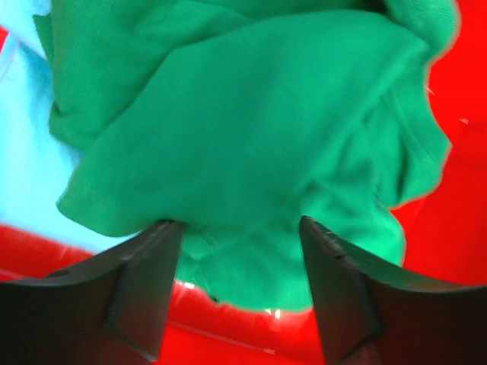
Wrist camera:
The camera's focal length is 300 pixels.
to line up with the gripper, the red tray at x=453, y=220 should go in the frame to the left.
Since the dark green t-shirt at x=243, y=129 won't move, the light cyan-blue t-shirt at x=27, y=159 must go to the right in the image to meet it.
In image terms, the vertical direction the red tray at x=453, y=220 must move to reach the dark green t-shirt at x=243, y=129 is up.
